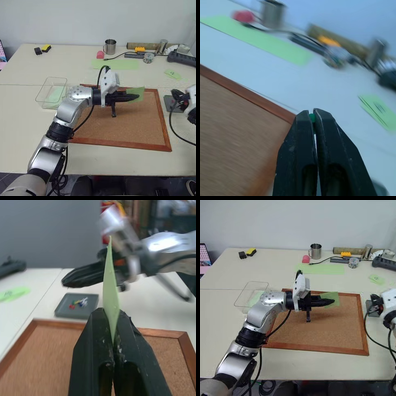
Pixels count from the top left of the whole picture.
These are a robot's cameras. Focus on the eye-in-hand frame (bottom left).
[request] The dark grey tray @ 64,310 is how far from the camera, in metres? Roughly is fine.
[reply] 0.37
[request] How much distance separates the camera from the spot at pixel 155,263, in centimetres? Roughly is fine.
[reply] 26
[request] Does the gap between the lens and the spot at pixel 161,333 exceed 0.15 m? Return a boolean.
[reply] true
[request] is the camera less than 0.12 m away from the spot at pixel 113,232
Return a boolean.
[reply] false
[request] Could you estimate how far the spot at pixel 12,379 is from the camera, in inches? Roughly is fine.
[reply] 9
